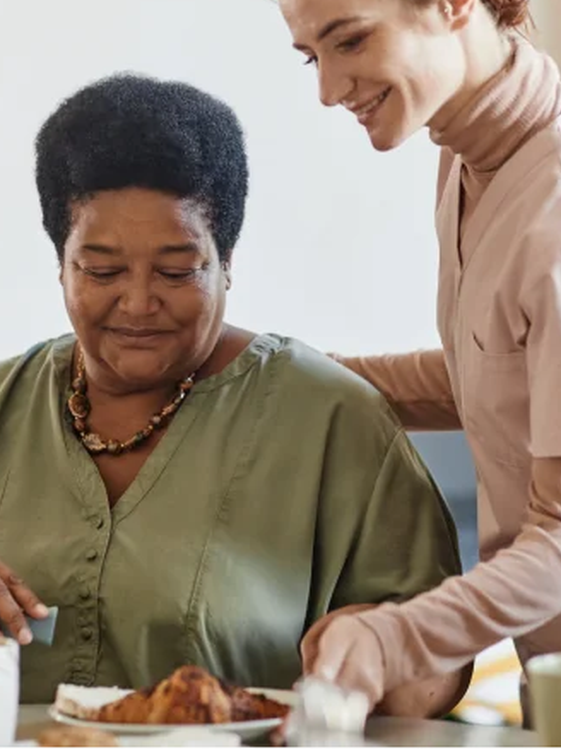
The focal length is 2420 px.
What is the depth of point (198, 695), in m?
1.926
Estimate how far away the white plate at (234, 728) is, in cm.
190.5
